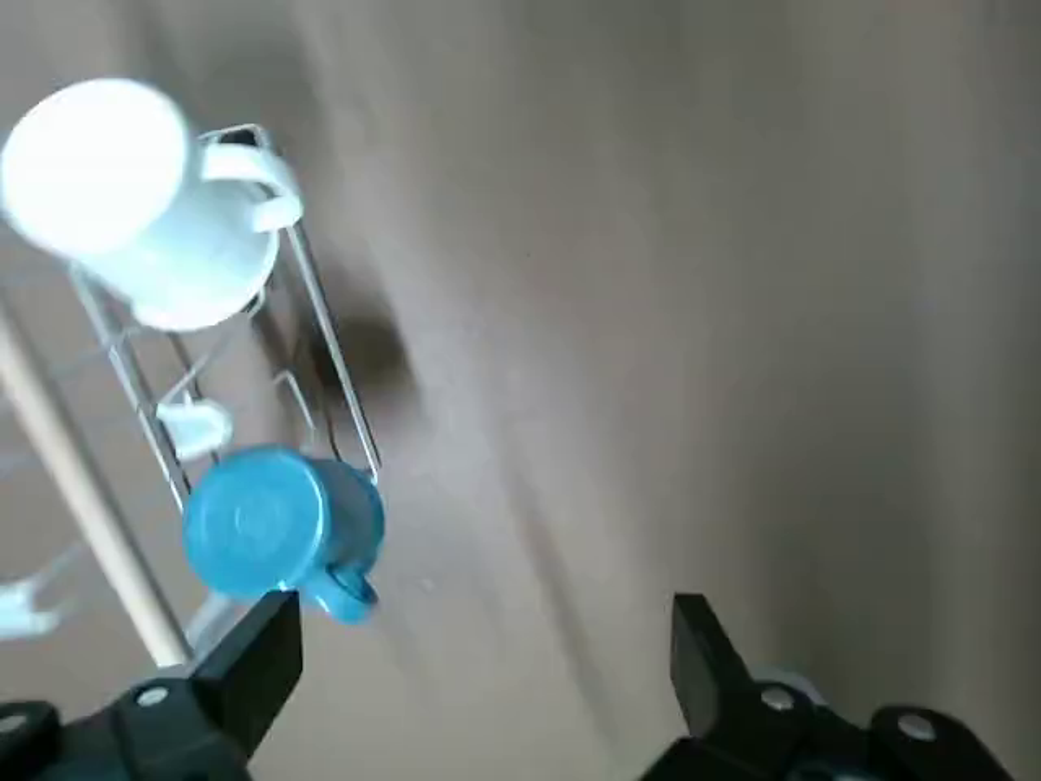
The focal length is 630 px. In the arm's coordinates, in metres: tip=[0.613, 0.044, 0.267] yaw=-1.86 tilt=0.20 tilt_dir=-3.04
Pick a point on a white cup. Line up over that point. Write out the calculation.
White cup: at (155, 204)
Where the gripper would land: (484, 352)
Error right in the image ≈ -0.109 m
Error up in the image ≈ 0.096 m
Image right, in the arm's axes = (cos(yaw), sin(yaw)) = (cos(-1.86), sin(-1.86)) = (-0.285, -0.958)
Image up, in the arm's axes = (-sin(yaw), cos(yaw)) = (0.958, -0.285)
Move = error right · image right + error up · image up = -0.109 · (-0.285, -0.958) + 0.096 · (0.958, -0.285) = (0.123, 0.077) m
Target = tip + move = (0.613, 0.044) + (0.123, 0.077) = (0.736, 0.121) m
Length of the move = √(0.123² + 0.077²) = 0.145 m
Lined up to begin with (within 0.02 m)? 0.145 ≥ 0.02, so no
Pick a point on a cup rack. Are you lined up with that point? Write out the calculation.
Cup rack: at (331, 350)
Where the gripper would land: (484, 352)
Error right in the image ≈ -0.097 m
Error up in the image ≈ 0.006 m
Image right, in the arm's axes = (cos(yaw), sin(yaw)) = (cos(-1.86), sin(-1.86)) = (-0.285, -0.958)
Image up, in the arm's axes = (-sin(yaw), cos(yaw)) = (0.958, -0.285)
Move = error right · image right + error up · image up = -0.097 · (-0.285, -0.958) + 0.006 · (0.958, -0.285) = (0.033, 0.091) m
Target = tip + move = (0.613, 0.044) + (0.033, 0.091) = (0.646, 0.135) m
Length of the move = √(0.033² + 0.091²) = 0.097 m
Lined up (within 0.02 m)? 0.097 ≥ 0.02, so no
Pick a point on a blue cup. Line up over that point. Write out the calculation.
Blue cup: at (282, 523)
Where the gripper would land: (484, 352)
Error right in the image ≈ -0.088 m
Error up in the image ≈ -0.034 m
Image right, in the arm's axes = (cos(yaw), sin(yaw)) = (cos(-1.86), sin(-1.86)) = (-0.285, -0.958)
Image up, in the arm's axes = (-sin(yaw), cos(yaw)) = (0.958, -0.285)
Move = error right · image right + error up · image up = -0.088 · (-0.285, -0.958) + (-0.034) · (0.958, -0.285) = (-0.007, 0.094) m
Target = tip + move = (0.613, 0.044) + (-0.007, 0.094) = (0.606, 0.138) m
Length of the move = √((-0.007)² + 0.094²) = 0.094 m
Lined up to begin with (within 0.02 m)? 0.094 ≥ 0.02, so no
